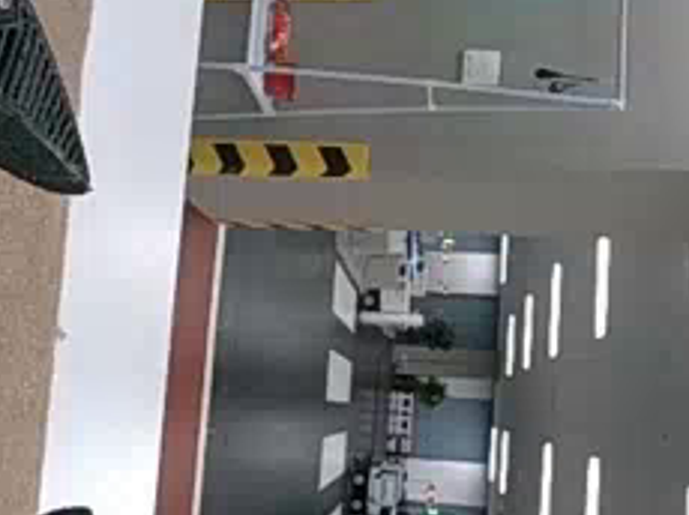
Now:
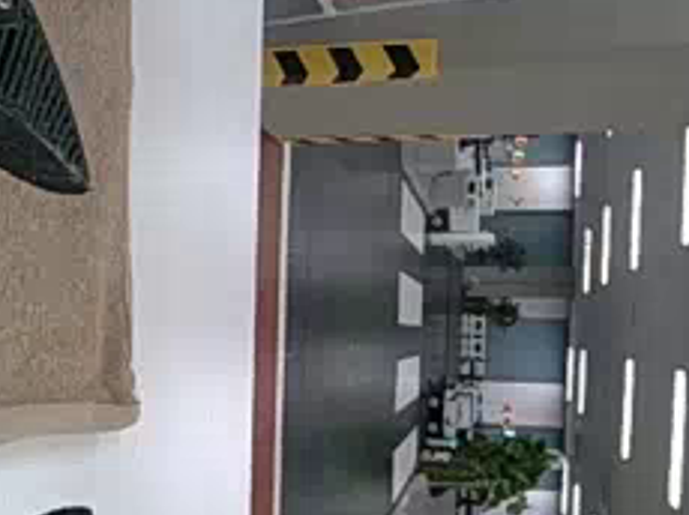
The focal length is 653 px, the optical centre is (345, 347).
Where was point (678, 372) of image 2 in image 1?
[592, 459]
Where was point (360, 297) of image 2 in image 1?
[289, 375]
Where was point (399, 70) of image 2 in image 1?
[332, 169]
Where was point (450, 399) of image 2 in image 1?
[375, 477]
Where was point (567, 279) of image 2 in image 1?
[492, 362]
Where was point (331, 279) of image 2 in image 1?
[258, 357]
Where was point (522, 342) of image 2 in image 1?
[449, 421]
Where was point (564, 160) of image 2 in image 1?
[491, 248]
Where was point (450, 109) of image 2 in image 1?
[381, 206]
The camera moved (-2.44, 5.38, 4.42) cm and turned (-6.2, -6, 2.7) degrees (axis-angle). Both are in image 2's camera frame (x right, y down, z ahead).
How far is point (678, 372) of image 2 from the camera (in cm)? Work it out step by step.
Match in image 1: (592, 459)
Lens distortion: small
With the camera's turn undone = (592, 459) rotated by (6.2, 6, -2.7) degrees = (674, 377)
Disparity in y = 377 - 372 = 5 px, too small to triangulate
Depth: about 600.8 cm
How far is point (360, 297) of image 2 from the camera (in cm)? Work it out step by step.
Match in image 1: (289, 375)
Lens distortion: small
With the camera's turn undone = (289, 375) rotated by (6.2, 6, -2.7) degrees = (357, 305)
Disparity in y = 305 - 297 = 8 px, too small to triangulate
Depth: about 494.9 cm
